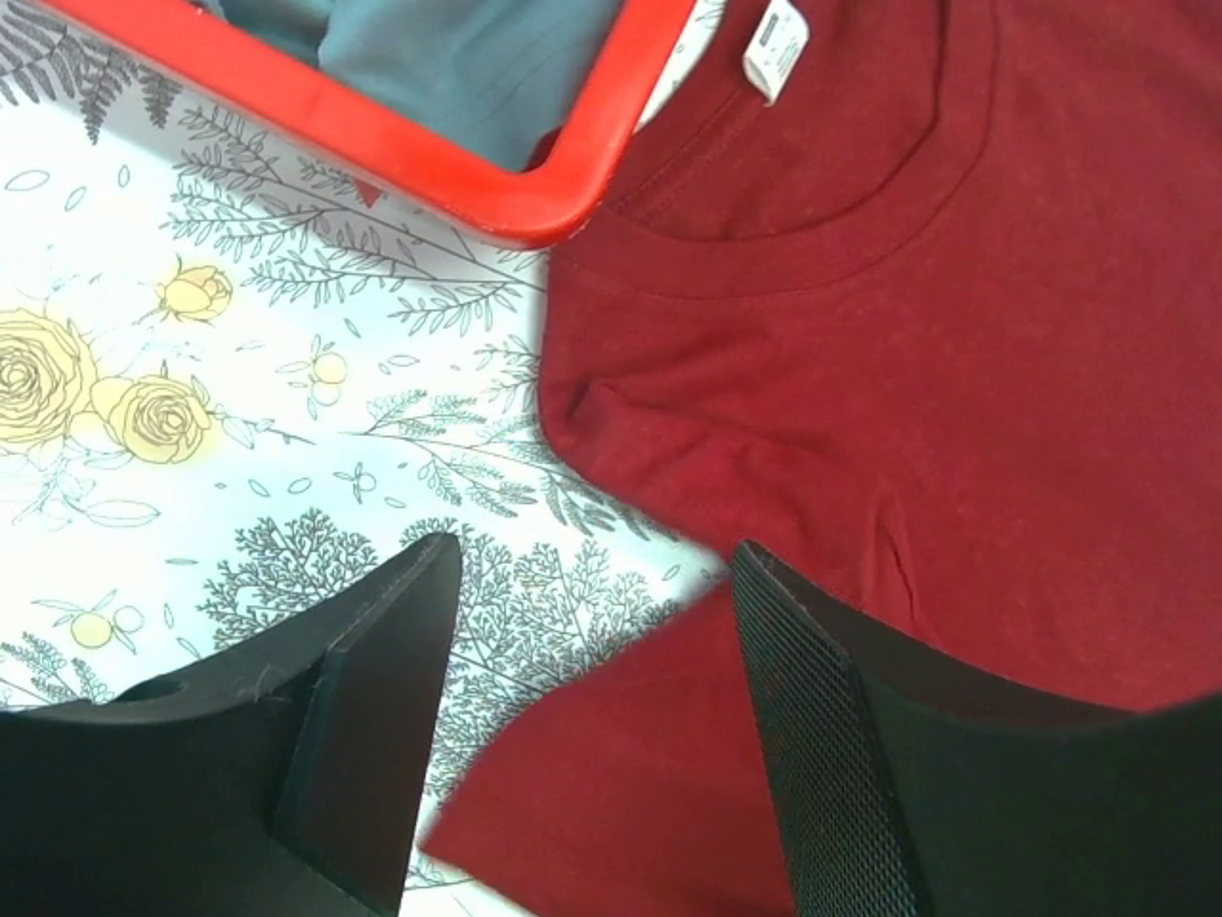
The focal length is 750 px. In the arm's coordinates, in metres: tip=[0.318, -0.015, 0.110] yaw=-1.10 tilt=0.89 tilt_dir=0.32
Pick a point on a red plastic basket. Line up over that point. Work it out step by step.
Red plastic basket: pixel (531, 209)
Going straight down, the gripper lands at: (540, 520)
Offset right in the picture ≈ -0.011 m
Offset up in the picture ≈ 0.072 m
Picture right, in the arm's axes = (cos(yaw), sin(yaw)) = (cos(-1.10), sin(-1.10)) = (0.454, -0.891)
Picture up, in the arm's axes = (-sin(yaw), cos(yaw)) = (0.891, 0.454)
Move = offset right * picture right + offset up * picture up = -0.011 * (0.454, -0.891) + 0.072 * (0.891, 0.454) = (0.059, 0.042) m
New position = tip + move = (0.318, -0.015) + (0.059, 0.042) = (0.377, 0.027) m
Distance to move = sqrt(0.059^2 + 0.042^2) = 0.072 m
Lined up to begin with (within 0.02 m)? 0.072 >= 0.02, so no
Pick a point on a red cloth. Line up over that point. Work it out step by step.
Red cloth: pixel (884, 325)
Going straight down, the gripper lands at: (540, 520)
Offset right in the picture ≈ 0.116 m
Offset up in the picture ≈ 0.065 m
Picture right, in the arm's axes = (cos(yaw), sin(yaw)) = (cos(-1.10), sin(-1.10)) = (0.454, -0.891)
Picture up, in the arm's axes = (-sin(yaw), cos(yaw)) = (0.891, 0.454)
Move = offset right * picture right + offset up * picture up = 0.116 * (0.454, -0.891) + 0.065 * (0.891, 0.454) = (0.111, -0.074) m
New position = tip + move = (0.318, -0.015) + (0.111, -0.074) = (0.429, -0.089) m
Distance to move = sqrt(0.111^2 + (-0.074)^2) = 0.133 m
Lined up to begin with (within 0.02 m)? 0.133 >= 0.02, so no
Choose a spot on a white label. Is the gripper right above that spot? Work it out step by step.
White label: pixel (783, 33)
Going straight down, the gripper lands at: (540, 520)
Offset right in the picture ≈ 0.074 m
Offset up in the picture ≈ 0.155 m
Picture right, in the arm's axes = (cos(yaw), sin(yaw)) = (cos(-1.10), sin(-1.10)) = (0.454, -0.891)
Picture up, in the arm's axes = (-sin(yaw), cos(yaw)) = (0.891, 0.454)
Move = offset right * picture right + offset up * picture up = 0.074 * (0.454, -0.891) + 0.155 * (0.891, 0.454) = (0.172, 0.004) m
New position = tip + move = (0.318, -0.015) + (0.172, 0.004) = (0.490, -0.011) m
Distance to move = sqrt(0.172^2 + 0.004^2) = 0.172 m
Lined up (within 0.02 m)? 0.172 >= 0.02, so no
